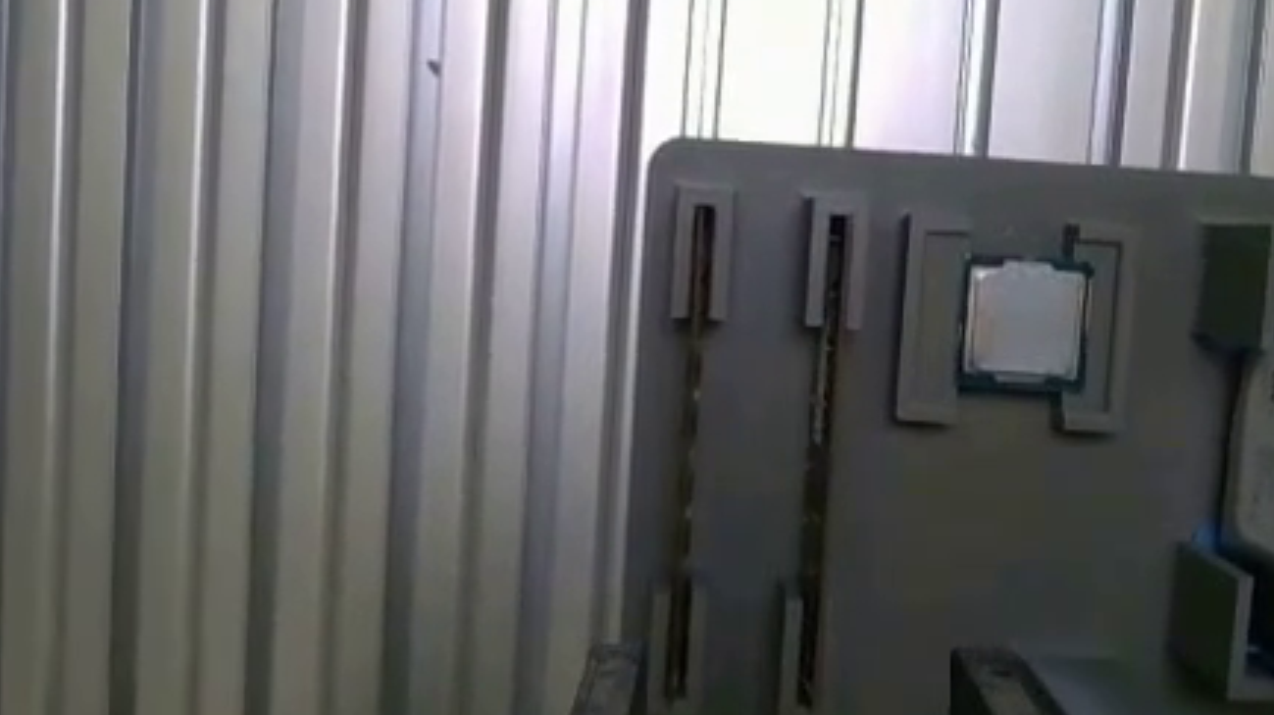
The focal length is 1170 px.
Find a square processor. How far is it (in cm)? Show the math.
Location: (1025, 307)
Opposite edges: (1020, 388), (1029, 259)
Size in the image = √((1029 - 1020)² + (388 - 259)²) = 129 px
True size ≈ 3.6 cm
Depth = focal length × true size / size in the image = 1170 × 3.6 / 129 = 32.7 cm
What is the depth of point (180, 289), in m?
0.331
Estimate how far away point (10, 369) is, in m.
0.331
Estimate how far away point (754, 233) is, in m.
0.329
